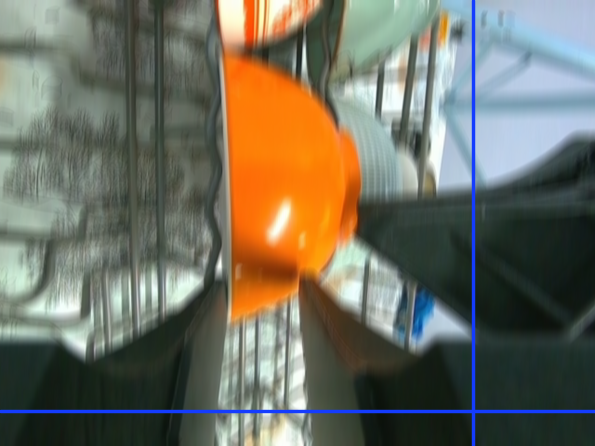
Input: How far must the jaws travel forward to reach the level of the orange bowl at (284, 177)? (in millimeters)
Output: 23
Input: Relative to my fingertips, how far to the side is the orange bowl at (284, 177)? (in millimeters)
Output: right by 7
